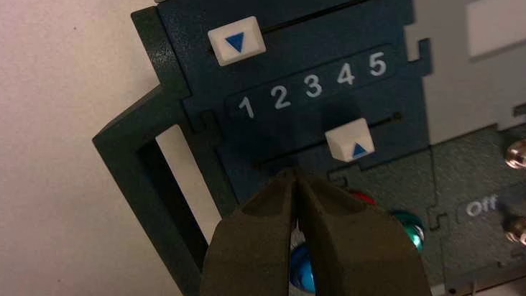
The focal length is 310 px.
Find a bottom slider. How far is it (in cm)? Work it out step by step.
Location: (350, 142)
Edges: (329, 150), (370, 134)
Apparent size = √((370 − 329)² + (150 − 134)²) = 44 px
Physical size ≈ 1.9 cm
Depth = focal length × physical size ÷ apparent size = 310 × 1.9 ÷ 44 = 13.4 cm
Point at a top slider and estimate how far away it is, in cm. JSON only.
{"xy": [236, 41], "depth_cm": 10.8}
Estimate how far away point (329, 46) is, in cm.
12.8
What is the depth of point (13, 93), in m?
0.197
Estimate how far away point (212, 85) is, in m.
0.127
